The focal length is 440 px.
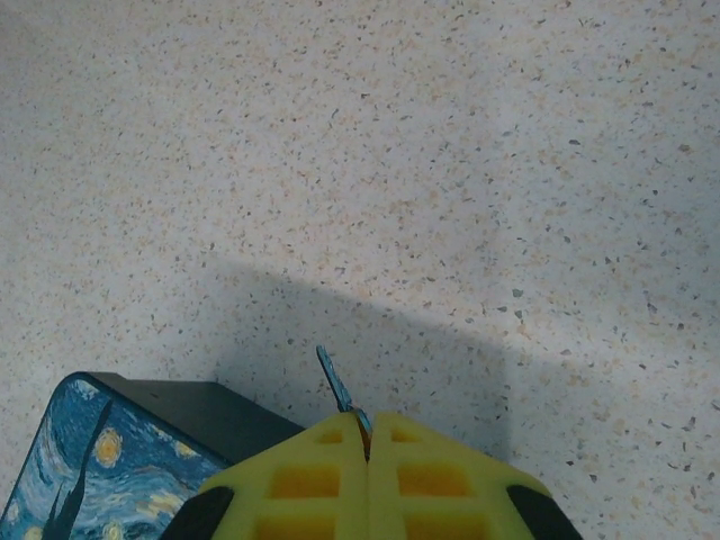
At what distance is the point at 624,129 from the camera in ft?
0.594

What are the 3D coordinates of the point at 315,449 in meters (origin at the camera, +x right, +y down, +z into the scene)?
(-0.008, 0.030, 0.075)

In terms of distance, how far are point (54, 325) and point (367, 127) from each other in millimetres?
249

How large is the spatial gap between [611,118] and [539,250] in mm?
64

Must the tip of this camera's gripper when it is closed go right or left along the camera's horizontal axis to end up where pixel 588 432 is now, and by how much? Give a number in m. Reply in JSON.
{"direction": "right", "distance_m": 0.082}

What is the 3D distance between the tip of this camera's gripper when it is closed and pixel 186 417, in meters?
0.093

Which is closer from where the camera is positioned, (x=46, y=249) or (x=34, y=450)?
(x=34, y=450)

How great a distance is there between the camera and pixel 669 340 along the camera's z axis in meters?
0.158

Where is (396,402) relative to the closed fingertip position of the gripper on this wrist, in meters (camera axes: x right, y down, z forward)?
(0.014, 0.021, 0.099)

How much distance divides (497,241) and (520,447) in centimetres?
8.4

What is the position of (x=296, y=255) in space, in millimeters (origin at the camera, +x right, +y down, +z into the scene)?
(-34, -10, 231)

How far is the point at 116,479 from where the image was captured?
147 millimetres

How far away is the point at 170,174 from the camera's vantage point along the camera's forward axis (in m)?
0.286

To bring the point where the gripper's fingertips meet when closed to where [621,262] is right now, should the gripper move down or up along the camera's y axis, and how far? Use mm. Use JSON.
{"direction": "up", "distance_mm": 39}

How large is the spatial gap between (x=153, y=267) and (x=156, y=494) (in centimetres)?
16.5

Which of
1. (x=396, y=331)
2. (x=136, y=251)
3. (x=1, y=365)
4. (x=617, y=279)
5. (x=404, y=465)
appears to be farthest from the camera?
(x=1, y=365)

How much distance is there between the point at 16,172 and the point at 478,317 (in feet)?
1.299

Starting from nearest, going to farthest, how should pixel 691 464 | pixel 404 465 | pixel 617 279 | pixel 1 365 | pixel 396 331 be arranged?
pixel 404 465 < pixel 691 464 < pixel 617 279 < pixel 396 331 < pixel 1 365

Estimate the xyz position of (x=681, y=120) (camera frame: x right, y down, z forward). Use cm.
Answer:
(12.7, -6.1, 17.3)

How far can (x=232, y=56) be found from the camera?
28.9 centimetres

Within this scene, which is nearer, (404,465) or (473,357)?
(404,465)

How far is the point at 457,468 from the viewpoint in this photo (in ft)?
0.230

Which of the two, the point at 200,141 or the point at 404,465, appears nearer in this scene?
the point at 404,465

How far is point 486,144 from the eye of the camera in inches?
8.02

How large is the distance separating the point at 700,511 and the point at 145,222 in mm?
309

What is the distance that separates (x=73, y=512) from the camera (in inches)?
5.97

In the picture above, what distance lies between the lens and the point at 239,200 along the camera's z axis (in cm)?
25.6
